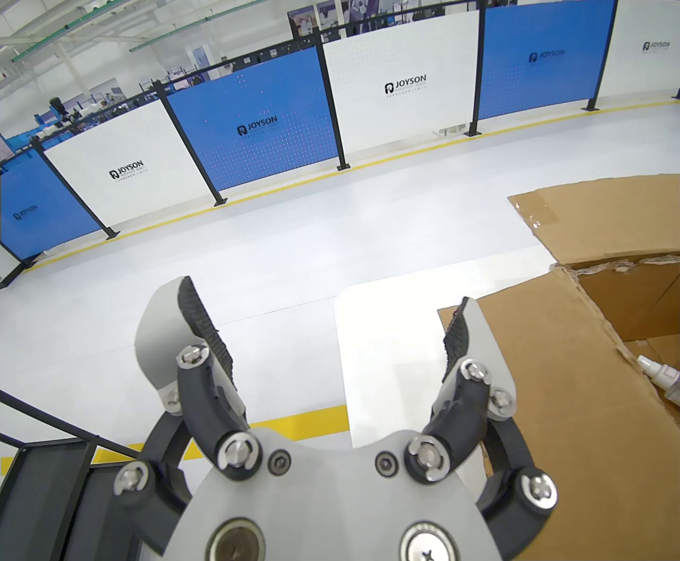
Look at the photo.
- Point (x=370, y=131): how much farther than point (x=398, y=249) in m? Digits only.
= 0.90
- Tell me how far into the scene point (x=76, y=278) sits, measured from the camera. Measure in m. Digits only.
= 2.37
- camera to point (x=87, y=228) distance pls
Measure in m. Digits only.
= 2.83
- Tell me the distance from the viewpoint to point (x=152, y=192). Measure in m. Digits only.
= 2.70
- Is point (x=223, y=190) in excess of 5 meters from the lens?
= No
